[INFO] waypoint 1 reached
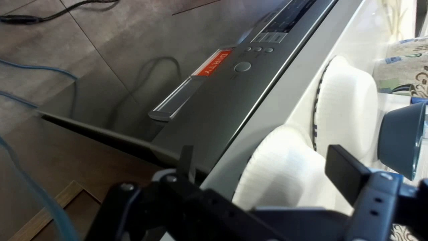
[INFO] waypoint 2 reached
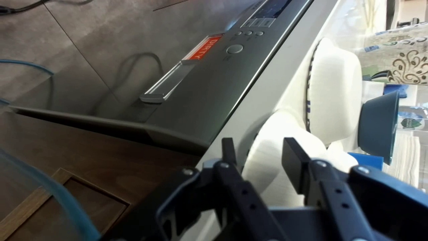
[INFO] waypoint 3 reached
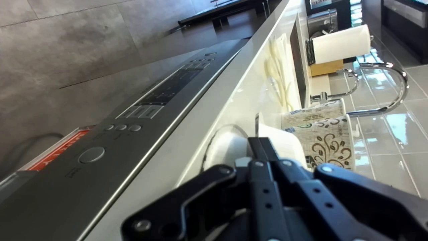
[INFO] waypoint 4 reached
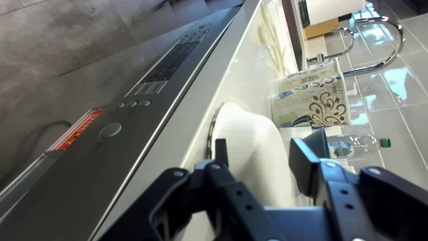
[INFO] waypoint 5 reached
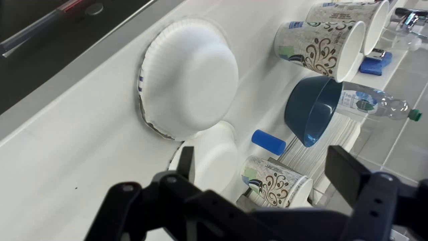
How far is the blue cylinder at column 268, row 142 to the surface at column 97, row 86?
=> 33.7 centimetres
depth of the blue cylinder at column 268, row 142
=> 47.9 centimetres
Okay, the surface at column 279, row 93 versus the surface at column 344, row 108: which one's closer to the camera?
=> the surface at column 279, row 93
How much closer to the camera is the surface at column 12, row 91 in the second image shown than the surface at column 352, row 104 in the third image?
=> 65.1 centimetres
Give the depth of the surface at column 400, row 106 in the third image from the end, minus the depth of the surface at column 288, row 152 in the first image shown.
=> 101.9 centimetres
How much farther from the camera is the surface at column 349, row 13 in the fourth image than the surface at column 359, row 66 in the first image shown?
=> 109.3 centimetres
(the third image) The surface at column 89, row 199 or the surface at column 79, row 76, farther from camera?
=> the surface at column 79, row 76
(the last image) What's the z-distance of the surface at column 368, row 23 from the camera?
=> 39.1 centimetres
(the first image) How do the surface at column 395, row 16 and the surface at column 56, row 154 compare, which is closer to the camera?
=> the surface at column 56, row 154
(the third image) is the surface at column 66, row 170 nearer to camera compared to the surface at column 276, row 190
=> no
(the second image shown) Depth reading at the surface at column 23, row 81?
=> 73.1 centimetres
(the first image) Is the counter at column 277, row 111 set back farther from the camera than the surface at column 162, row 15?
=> no
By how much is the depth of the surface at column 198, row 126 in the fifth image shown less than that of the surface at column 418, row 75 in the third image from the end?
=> 113.7 centimetres
